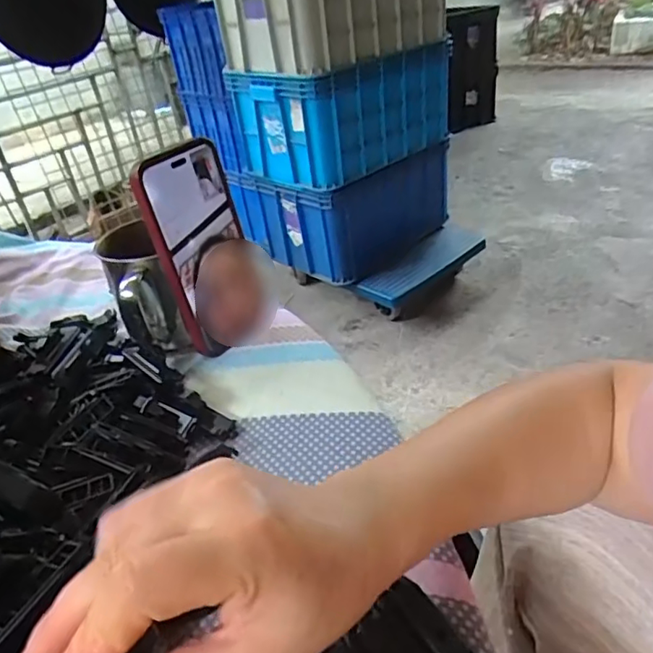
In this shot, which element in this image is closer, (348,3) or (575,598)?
(575,598)

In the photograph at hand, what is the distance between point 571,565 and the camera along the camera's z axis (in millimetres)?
343

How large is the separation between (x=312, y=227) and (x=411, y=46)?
24.75 inches

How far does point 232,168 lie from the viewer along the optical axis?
243.4cm

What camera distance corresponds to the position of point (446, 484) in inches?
10.65

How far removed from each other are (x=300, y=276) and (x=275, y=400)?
5.715ft

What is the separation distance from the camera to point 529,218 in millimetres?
2451

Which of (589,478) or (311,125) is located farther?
(311,125)

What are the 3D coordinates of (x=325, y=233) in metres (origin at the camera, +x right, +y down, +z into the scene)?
(-0.002, -0.289, 1.755)

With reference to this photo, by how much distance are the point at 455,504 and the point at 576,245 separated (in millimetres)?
2190

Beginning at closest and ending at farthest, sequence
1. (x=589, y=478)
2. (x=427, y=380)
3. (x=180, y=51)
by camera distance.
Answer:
(x=589, y=478) → (x=427, y=380) → (x=180, y=51)

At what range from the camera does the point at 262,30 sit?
156.9 cm

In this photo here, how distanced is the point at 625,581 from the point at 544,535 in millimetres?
48

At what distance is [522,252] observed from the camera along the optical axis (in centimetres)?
222.9

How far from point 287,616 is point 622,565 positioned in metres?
0.239

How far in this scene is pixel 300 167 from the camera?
166.0 centimetres

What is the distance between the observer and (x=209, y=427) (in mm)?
392

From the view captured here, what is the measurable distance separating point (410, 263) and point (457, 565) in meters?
1.724

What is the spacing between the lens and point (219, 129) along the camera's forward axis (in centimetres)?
243.1

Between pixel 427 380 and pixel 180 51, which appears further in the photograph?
pixel 180 51

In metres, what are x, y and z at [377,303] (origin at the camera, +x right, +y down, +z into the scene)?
(0.164, -0.075, 1.841)

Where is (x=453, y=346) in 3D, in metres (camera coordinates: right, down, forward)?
(0.387, 0.061, 1.735)

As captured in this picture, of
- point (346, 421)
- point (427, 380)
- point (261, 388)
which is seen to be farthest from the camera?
point (427, 380)
